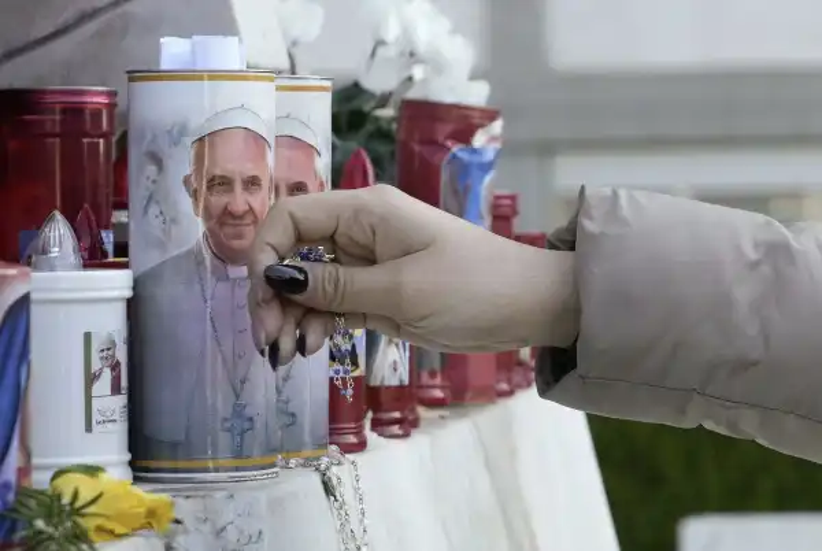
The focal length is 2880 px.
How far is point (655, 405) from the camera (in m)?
1.381
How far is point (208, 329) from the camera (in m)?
1.351
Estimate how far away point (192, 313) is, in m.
1.352
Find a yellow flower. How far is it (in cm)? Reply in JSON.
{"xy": [114, 505], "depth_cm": 126.9}
